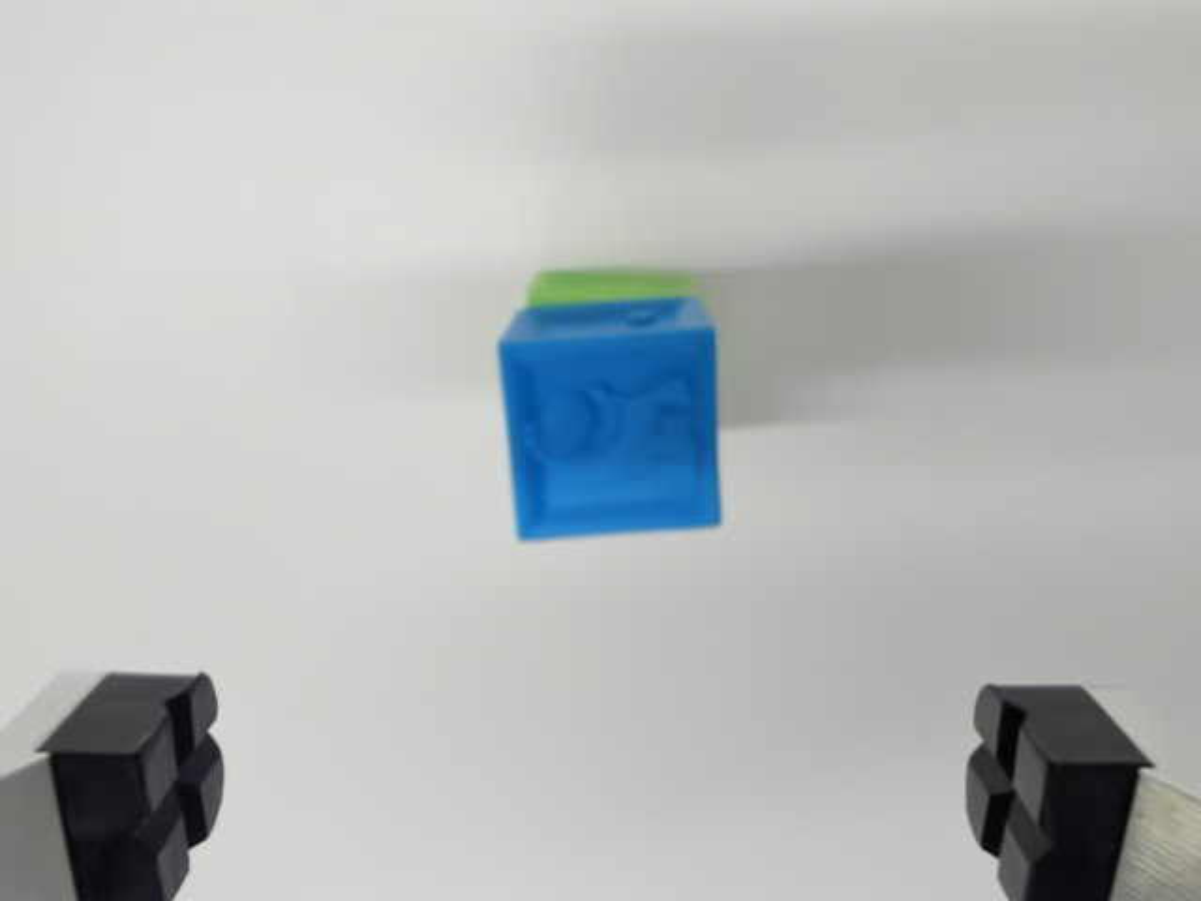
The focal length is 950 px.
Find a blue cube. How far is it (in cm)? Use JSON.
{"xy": [610, 383], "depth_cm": 23.7}
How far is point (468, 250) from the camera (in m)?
0.329
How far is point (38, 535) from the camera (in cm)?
36.1
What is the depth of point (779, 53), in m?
0.310
